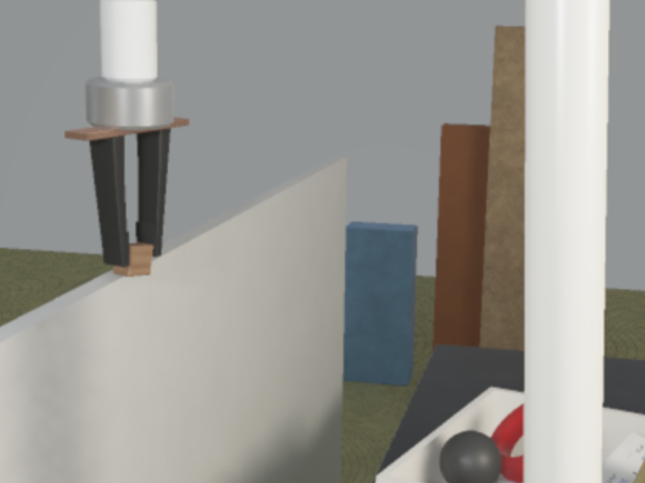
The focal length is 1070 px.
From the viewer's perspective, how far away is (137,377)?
0.996m

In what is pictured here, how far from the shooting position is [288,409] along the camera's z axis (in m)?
1.548

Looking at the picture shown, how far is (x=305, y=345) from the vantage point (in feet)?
5.331

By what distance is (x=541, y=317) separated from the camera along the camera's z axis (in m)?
0.606

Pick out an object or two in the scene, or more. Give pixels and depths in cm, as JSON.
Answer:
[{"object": "block", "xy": [137, 260], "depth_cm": 94.6}, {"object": "ball", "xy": [470, 462], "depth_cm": 104.5}]

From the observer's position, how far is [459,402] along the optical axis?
1.561m

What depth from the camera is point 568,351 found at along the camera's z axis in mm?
601

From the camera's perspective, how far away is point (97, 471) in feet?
3.027
